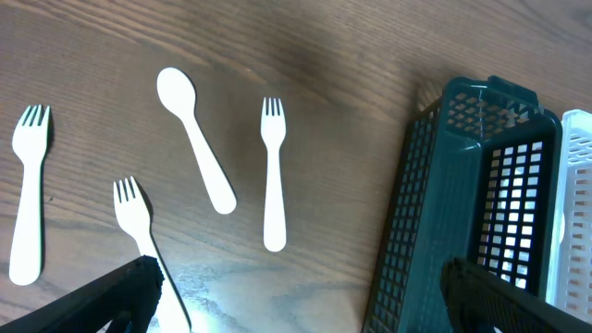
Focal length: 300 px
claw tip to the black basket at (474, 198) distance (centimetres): 32.8
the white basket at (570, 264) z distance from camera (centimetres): 34.9
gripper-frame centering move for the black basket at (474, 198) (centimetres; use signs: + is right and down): 20.6, 11.5
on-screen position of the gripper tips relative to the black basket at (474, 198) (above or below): below
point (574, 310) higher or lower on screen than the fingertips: lower
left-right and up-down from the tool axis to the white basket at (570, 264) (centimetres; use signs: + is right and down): 31.9, 18.4
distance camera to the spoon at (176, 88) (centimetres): 30.6
